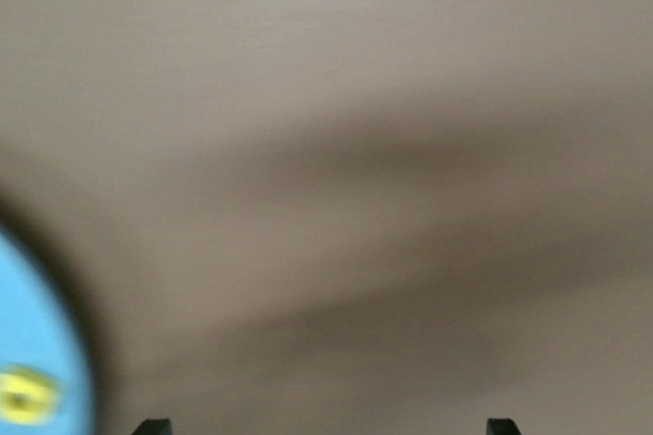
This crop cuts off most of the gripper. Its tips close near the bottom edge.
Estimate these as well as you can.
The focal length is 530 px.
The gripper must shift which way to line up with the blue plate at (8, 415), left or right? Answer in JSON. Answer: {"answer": "left"}
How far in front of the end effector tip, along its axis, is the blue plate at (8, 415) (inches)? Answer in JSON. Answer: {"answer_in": 2.7}
